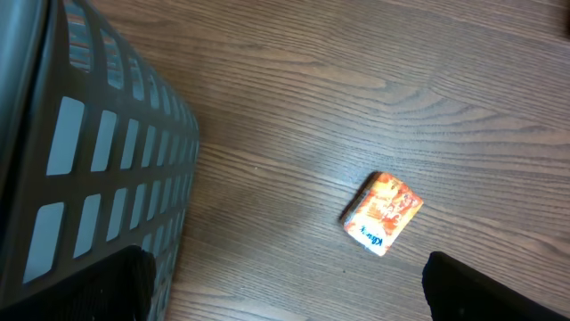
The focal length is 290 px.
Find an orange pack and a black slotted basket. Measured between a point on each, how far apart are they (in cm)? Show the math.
Orange pack: pixel (386, 204), depth: about 30.3 cm
Black slotted basket: pixel (100, 150), depth: about 12.0 cm
Difference across the image: about 19.0 cm
Depth difference = 30.3 - 12.0 = 18.3 cm
Total distance = sqrt(difference across the image^2 + depth difference^2) = sqrt(19.0^2 + 18.3^2) = 26.4 cm
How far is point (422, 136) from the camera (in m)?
0.33
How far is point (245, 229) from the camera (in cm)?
33.4
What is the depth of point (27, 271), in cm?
9.1
